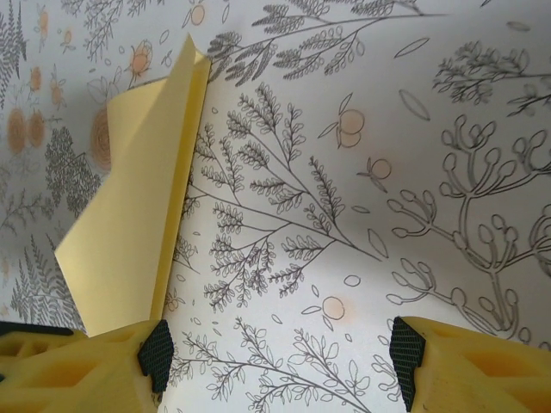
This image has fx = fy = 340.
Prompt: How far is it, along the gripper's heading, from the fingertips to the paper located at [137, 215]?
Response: 7.5 cm

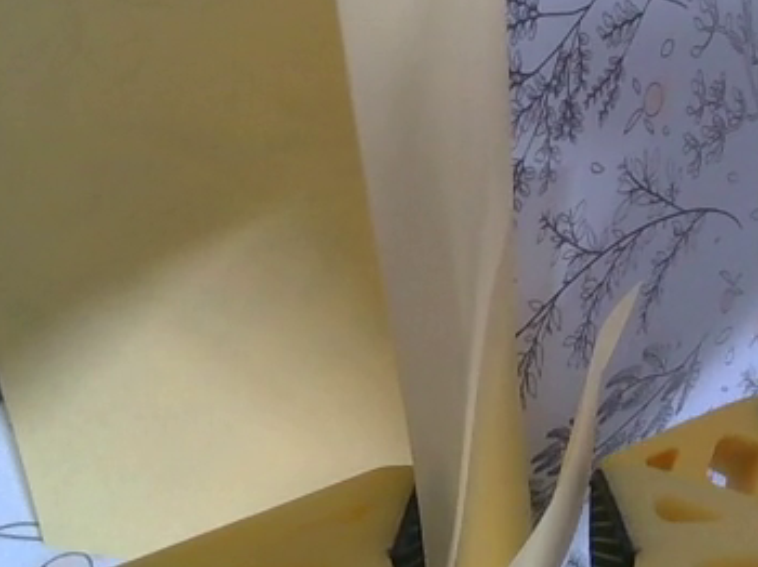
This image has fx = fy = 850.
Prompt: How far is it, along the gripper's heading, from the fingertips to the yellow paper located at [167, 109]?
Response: 3.5 cm

